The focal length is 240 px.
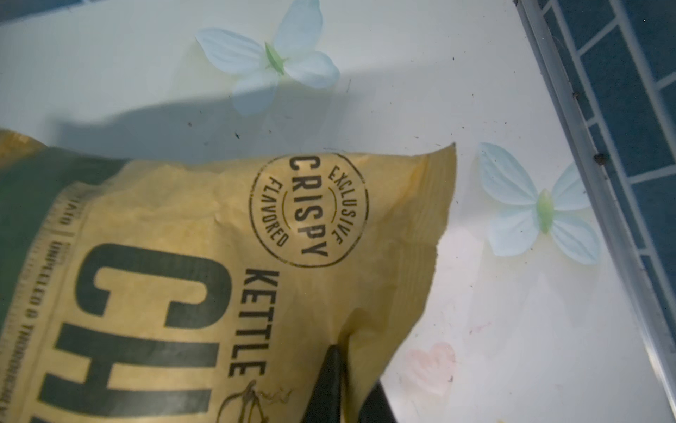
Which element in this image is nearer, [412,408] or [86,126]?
[412,408]

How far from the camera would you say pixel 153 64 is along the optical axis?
0.197 metres

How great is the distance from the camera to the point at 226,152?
0.187 meters

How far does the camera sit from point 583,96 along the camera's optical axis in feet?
0.805

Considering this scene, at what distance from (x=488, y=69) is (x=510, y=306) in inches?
7.07

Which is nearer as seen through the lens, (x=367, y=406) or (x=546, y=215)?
(x=367, y=406)

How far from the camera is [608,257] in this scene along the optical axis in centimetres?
18.2

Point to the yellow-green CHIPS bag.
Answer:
(219,256)

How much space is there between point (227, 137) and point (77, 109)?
0.123 meters

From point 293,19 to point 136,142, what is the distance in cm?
15.9

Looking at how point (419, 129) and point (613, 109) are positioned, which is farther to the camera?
point (613, 109)

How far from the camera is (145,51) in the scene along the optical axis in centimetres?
19.8

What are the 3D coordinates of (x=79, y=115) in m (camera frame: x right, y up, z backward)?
(-0.211, 0.079, -0.190)

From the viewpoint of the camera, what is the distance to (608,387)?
0.171m

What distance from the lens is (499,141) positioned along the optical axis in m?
0.192

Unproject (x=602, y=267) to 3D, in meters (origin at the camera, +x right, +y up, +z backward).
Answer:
(0.197, -0.032, -0.181)

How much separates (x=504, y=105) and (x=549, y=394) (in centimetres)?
20.7

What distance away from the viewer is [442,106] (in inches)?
7.69
